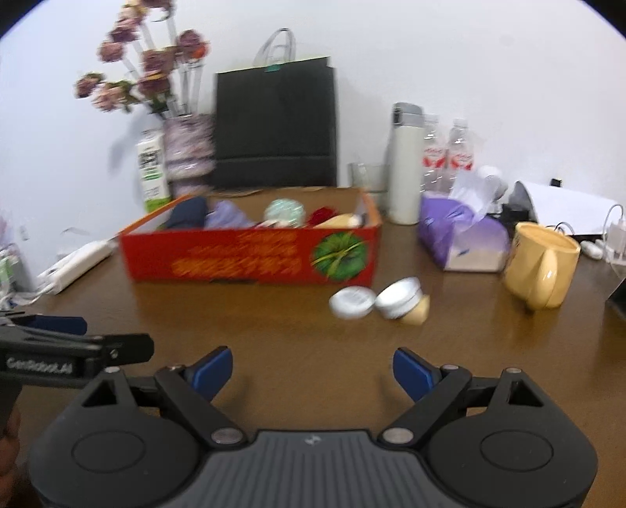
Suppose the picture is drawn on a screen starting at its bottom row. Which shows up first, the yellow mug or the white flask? The yellow mug.
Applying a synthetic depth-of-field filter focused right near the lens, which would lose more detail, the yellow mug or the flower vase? The flower vase.
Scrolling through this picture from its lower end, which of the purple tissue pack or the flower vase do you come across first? The purple tissue pack.
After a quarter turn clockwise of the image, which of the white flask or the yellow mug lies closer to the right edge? The white flask.
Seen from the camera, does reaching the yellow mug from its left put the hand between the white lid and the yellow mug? Yes.
